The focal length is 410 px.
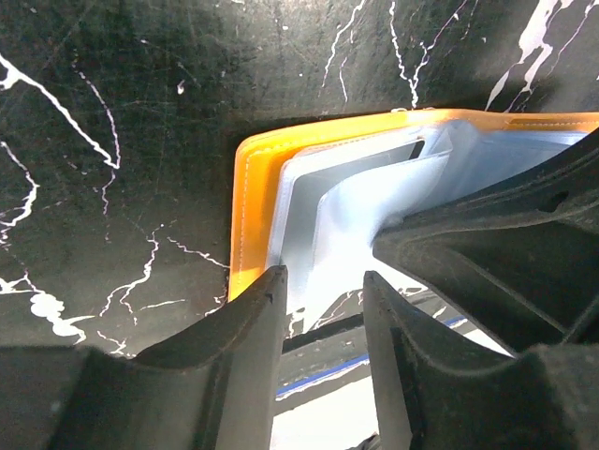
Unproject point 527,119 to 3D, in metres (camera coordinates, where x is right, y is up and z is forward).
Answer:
(0.086, 0.040, 0.146)

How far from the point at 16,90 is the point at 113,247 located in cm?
5.4

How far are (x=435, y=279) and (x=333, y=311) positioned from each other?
0.090 meters

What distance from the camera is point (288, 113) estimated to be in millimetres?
114

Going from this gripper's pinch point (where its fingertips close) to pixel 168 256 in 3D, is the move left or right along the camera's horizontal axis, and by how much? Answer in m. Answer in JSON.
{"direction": "left", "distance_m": 0.052}

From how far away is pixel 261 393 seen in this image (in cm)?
9.6

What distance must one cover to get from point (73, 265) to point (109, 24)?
0.244 feet

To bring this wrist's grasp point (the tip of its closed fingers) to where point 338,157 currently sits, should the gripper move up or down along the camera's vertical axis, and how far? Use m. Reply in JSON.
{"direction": "up", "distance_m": 0.040}

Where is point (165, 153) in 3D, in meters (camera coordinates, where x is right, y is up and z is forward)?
(-0.035, 0.019, 0.108)

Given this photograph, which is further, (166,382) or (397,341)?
(397,341)

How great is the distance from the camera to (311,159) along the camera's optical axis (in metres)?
0.123

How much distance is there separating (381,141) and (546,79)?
2.98 inches

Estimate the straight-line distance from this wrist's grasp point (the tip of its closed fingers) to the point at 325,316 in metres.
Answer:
0.095

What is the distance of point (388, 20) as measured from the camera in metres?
0.103

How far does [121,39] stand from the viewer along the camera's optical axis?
0.084m

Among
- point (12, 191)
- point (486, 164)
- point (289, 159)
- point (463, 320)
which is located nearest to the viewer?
point (12, 191)

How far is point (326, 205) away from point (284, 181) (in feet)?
0.077

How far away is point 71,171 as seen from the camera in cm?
10.2

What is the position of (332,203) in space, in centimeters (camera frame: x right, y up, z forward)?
(1.2, 0.7, 14.3)

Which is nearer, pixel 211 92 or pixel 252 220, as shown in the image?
pixel 211 92

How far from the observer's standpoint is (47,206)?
0.107 metres

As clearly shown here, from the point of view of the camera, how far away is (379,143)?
129 mm

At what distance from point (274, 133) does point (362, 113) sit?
2.9 centimetres

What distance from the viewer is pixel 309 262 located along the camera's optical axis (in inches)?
6.57

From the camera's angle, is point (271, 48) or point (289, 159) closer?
point (271, 48)

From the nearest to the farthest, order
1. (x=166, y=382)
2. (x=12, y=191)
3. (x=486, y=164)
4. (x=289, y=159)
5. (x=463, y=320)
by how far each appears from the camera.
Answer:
1. (x=166, y=382)
2. (x=12, y=191)
3. (x=289, y=159)
4. (x=486, y=164)
5. (x=463, y=320)

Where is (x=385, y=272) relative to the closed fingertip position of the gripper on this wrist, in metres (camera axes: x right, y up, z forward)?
(0.035, -0.005, 0.051)
